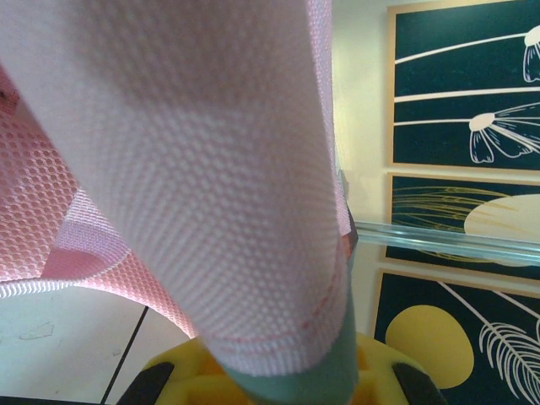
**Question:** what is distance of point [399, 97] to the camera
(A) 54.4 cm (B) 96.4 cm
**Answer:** A

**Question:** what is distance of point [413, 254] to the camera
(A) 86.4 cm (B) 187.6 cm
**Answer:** A

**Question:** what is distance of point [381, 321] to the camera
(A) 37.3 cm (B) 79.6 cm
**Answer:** B

